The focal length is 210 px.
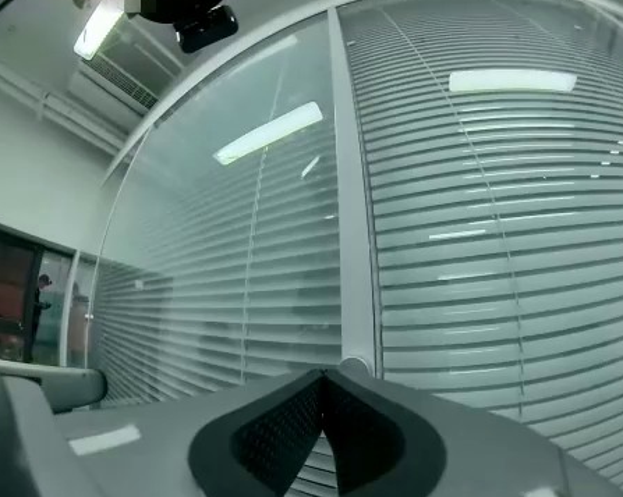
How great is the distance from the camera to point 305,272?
0.270m

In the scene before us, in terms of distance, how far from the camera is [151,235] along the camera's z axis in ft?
1.750

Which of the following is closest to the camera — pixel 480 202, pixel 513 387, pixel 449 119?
pixel 513 387

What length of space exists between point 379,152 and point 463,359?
281mm

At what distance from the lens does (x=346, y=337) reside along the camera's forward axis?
198mm

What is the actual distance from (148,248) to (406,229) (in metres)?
0.636

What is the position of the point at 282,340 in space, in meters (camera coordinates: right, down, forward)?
(-0.039, 0.118, 0.255)

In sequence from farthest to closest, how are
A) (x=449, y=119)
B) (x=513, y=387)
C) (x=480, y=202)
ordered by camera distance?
(x=449, y=119)
(x=480, y=202)
(x=513, y=387)

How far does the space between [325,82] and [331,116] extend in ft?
0.428

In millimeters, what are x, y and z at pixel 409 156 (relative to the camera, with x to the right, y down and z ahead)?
(129, -128, 261)

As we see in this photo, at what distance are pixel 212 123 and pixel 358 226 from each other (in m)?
0.627

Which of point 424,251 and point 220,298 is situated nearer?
point 424,251

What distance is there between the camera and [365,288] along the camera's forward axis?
20.4 centimetres

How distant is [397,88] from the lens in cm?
31.3

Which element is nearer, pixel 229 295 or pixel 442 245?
pixel 442 245

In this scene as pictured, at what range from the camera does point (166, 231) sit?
1.619ft

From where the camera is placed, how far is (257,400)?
71 mm

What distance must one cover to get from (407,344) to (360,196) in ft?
0.570

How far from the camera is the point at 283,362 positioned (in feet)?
0.798

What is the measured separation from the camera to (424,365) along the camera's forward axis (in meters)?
0.174

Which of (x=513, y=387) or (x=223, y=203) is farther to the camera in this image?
(x=223, y=203)

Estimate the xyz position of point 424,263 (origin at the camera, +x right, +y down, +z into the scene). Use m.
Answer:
(0.122, 0.015, 0.209)

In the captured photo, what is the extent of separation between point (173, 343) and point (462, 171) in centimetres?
55.9
